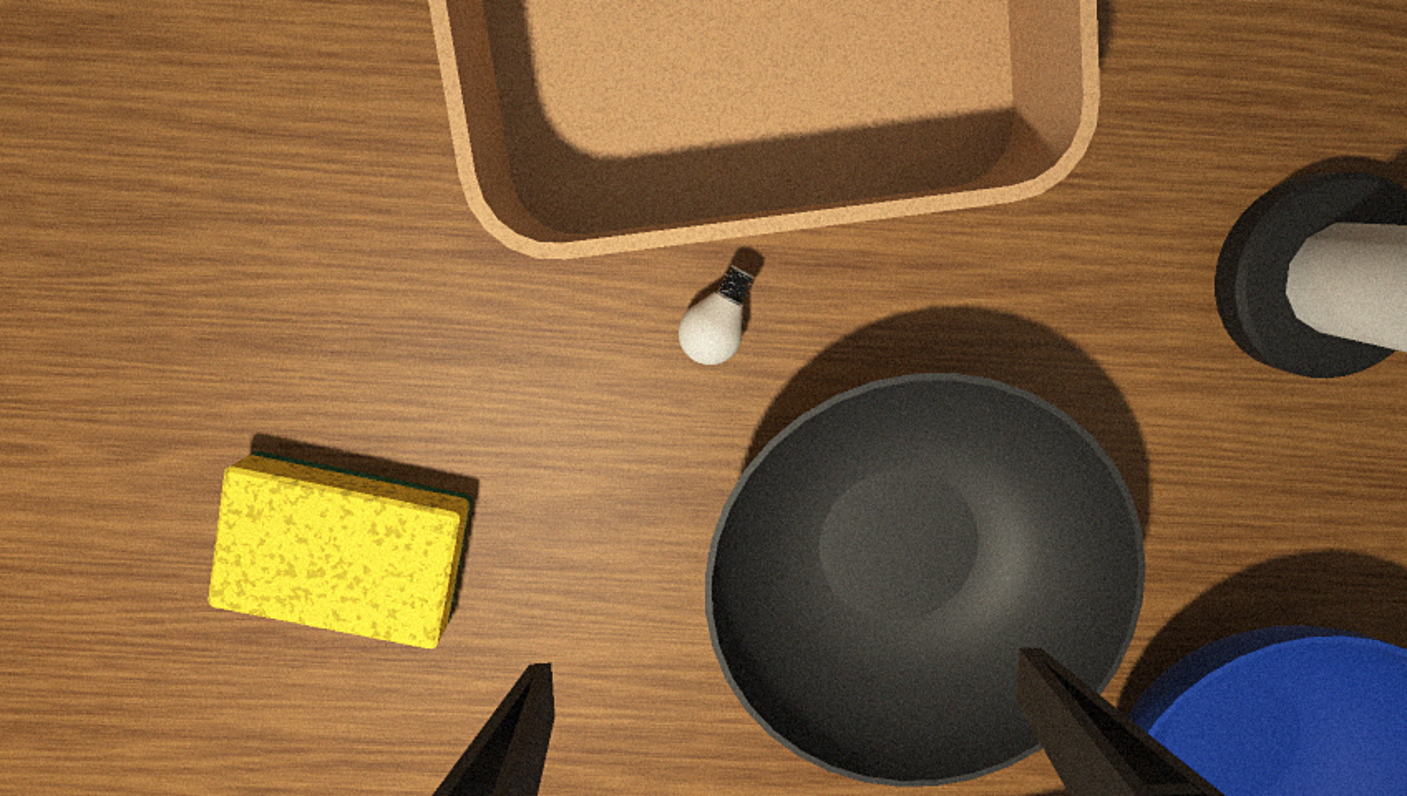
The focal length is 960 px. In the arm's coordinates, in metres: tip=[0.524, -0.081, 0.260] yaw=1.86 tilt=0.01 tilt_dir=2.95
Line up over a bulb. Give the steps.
Bulb: pixel (715, 320)
Where the gripper would land: (712, 331)
Offset right in the picture: about 0.001 m
Offset up in the picture: about 0.004 m
Picture right, in the arm's axes = (cos(yaw), sin(yaw)) = (cos(1.86), sin(1.86)) = (-0.285, 0.958)
Picture up, in the arm's axes = (-sin(yaw), cos(yaw)) = (-0.958, -0.285)
Move = offset right * picture right + offset up * picture up = 0.001 * (-0.285, 0.958) + 0.004 * (-0.958, -0.285) = (-0.004, 0.000) m
Goal = tip + move = (0.524, -0.081) + (-0.004, 0.000) = (0.520, -0.081) m
Length of the move = sqrt((-0.004)^2 + 0.000^2) = 0.004 m
Already lined up (within 0.02 m)? 0.004 < 0.02, so yes
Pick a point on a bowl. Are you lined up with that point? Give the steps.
Bowl: pixel (920, 576)
Where the gripper would land: (712, 331)
Offset right in the picture: about 0.097 m
Offset up in the picture: about -0.125 m
Picture right, in the arm's axes = (cos(yaw), sin(yaw)) = (cos(1.86), sin(1.86)) = (-0.285, 0.958)
Picture up, in the arm's axes = (-sin(yaw), cos(yaw)) = (-0.958, -0.285)
Move = offset right * picture right + offset up * picture up = 0.097 * (-0.285, 0.958) + (-0.125) * (-0.958, -0.285) = (0.092, 0.129) m
Goal = tip + move = (0.524, -0.081) + (0.092, 0.129) = (0.616, 0.048) m
Length of the move = sqrt(0.092^2 + 0.129^2) = 0.158 m
Lined up (within 0.02 m)? 0.158 >= 0.02, so no
